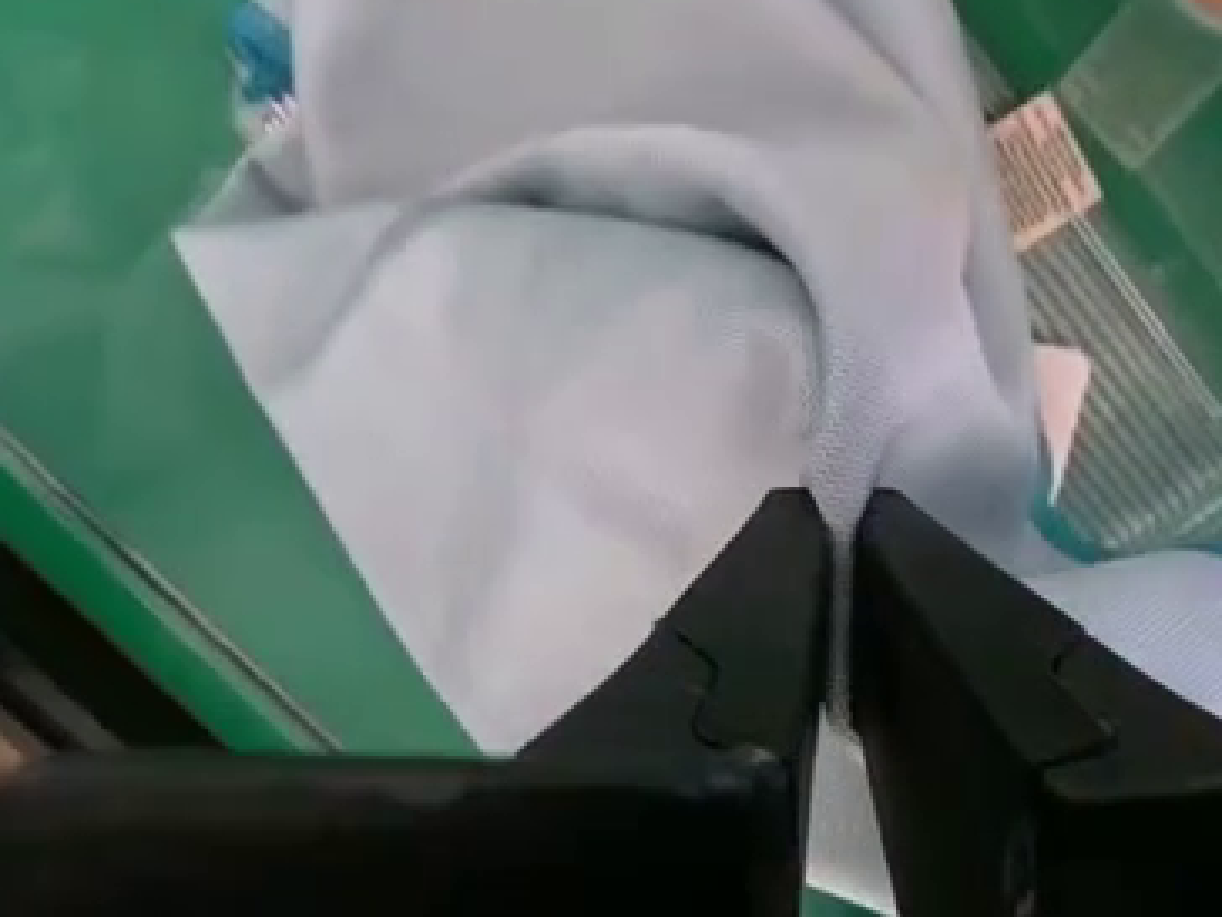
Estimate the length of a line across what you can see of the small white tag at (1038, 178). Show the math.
Actual span: about 2.6 cm
Endpoints: (1008, 118), (1062, 226)
Span in the image = sqrt((1062 - 1008)^2 + (226 - 118)^2) = 121 px
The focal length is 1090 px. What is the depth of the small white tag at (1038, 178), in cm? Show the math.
Distance from the camera = focal length * actual span / span in the image = 1090 * 2.6 / 121 = 23.4 cm
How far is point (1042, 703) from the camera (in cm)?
6.3
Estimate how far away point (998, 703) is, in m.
0.064
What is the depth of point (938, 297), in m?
0.112
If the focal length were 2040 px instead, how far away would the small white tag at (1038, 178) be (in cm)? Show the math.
Distance from the camera = focal length * actual span / span in the image = 2040 * 2.6 / 121 = 43.8 cm
